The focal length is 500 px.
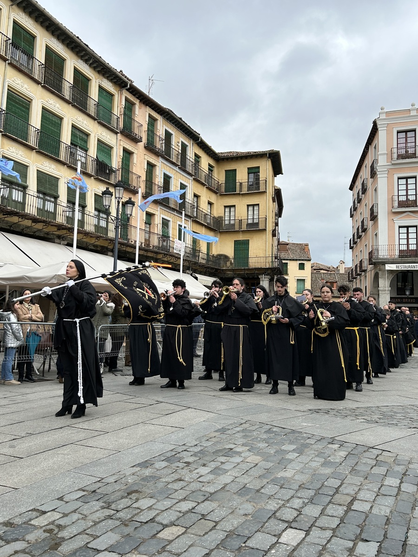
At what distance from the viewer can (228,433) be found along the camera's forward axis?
5.42m

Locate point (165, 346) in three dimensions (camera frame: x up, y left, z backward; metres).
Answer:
(-1.21, 0.77, -8.92)

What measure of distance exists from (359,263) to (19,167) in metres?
30.1

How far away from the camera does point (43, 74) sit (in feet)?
73.0

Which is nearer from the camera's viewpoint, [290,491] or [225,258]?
[290,491]

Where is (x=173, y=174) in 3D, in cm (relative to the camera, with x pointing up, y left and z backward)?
(705, 238, -3419)

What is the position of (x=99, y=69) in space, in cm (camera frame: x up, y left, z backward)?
(1094, 574, -2633)

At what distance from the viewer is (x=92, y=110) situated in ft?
85.0

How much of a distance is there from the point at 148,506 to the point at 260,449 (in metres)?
1.67

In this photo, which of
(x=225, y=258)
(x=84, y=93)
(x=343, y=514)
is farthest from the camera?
(x=225, y=258)

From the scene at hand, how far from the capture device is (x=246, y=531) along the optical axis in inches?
122

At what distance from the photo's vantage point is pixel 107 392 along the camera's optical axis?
824 cm

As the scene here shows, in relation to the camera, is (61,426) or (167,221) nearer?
(61,426)

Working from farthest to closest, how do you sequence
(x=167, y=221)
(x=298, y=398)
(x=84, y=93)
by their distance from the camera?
(x=167, y=221) → (x=84, y=93) → (x=298, y=398)

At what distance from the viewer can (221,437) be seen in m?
5.25

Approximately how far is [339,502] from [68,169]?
2258cm

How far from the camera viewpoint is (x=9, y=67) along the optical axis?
20.3 metres

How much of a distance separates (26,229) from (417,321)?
59.9 feet

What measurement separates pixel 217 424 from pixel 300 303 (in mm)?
3598

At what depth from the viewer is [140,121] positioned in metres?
30.4

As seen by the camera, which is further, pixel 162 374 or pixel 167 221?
pixel 167 221

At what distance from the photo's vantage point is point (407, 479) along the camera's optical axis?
406cm

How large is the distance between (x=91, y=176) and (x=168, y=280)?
653 cm
